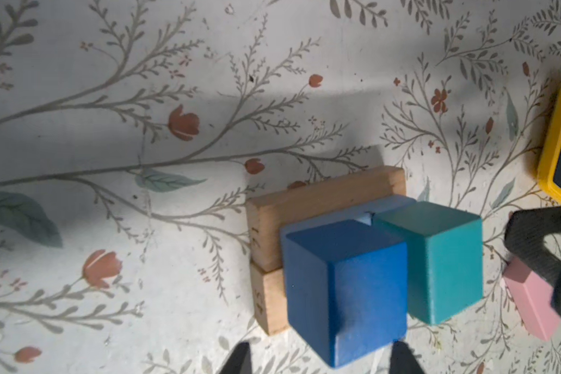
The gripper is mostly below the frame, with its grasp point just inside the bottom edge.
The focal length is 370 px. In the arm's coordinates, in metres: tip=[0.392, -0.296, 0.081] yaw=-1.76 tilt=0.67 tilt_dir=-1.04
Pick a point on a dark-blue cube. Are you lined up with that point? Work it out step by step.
Dark-blue cube: pixel (342, 259)
Spot straight below the gripper: (233, 282)
Gap right in the image ≈ 0.012 m
Gap up in the image ≈ 0.022 m
Image right, in the arm's axes = (cos(yaw), sin(yaw)) = (cos(-1.76), sin(-1.76)) = (-0.188, -0.982)
Image up, in the arm's axes = (-sin(yaw), cos(yaw)) = (0.982, -0.188)
Move = gap right × image right + gap up × image up = 0.012 × (-0.188, -0.982) + 0.022 × (0.982, -0.188) = (0.019, -0.016) m
New position = tip + move = (0.392, -0.296) + (0.019, -0.016) = (0.411, -0.312) m
Distance to move = √(0.019² + (-0.016)²) = 0.025 m
Lined up (within 0.02 m)? 0.025 ≥ 0.02, so no
